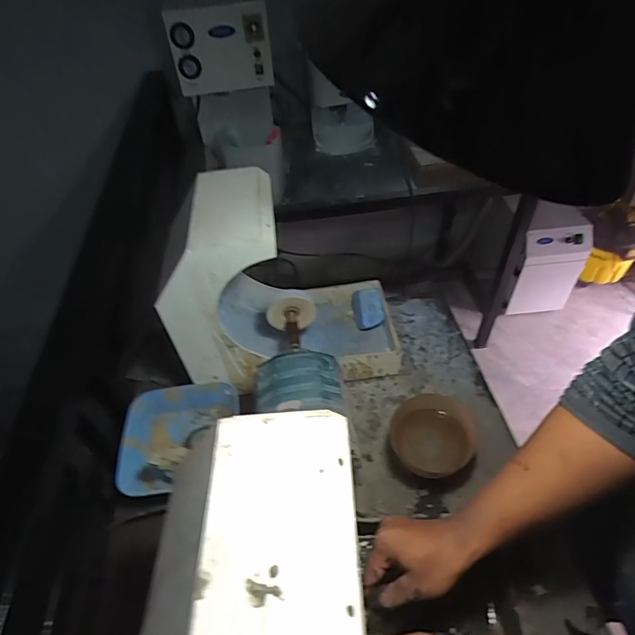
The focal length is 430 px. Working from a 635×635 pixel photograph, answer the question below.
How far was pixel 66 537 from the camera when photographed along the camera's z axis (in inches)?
22.11

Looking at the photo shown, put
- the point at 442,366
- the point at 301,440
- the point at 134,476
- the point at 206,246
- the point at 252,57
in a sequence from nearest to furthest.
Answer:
1. the point at 301,440
2. the point at 206,246
3. the point at 134,476
4. the point at 442,366
5. the point at 252,57

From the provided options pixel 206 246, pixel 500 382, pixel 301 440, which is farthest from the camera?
pixel 500 382

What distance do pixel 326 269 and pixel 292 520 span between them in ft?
5.586

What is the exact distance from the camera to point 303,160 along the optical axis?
1.209 meters

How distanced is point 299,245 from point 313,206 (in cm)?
74.4

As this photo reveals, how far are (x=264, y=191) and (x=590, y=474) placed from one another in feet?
1.697

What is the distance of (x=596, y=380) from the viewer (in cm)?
40.1

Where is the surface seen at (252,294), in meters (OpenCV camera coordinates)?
(-0.128, -0.046, 0.840)

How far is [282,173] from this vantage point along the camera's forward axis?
3.962 feet

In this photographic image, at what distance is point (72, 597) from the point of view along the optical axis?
548mm

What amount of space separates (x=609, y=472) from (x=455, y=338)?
0.448 m

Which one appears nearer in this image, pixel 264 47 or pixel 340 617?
pixel 340 617

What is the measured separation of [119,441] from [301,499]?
46.7 cm

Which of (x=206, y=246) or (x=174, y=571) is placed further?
(x=206, y=246)

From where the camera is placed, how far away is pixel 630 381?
14.97 inches

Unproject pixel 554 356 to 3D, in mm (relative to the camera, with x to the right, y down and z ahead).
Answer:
(889, 147, 1603)

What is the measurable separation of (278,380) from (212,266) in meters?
0.172

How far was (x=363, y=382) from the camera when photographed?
2.529ft

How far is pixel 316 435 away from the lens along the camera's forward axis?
1.170 ft

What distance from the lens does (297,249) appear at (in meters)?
1.899

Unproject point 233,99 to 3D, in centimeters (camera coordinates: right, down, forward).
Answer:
(-23.1, -59.8, 117.4)

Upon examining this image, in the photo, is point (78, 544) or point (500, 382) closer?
point (78, 544)
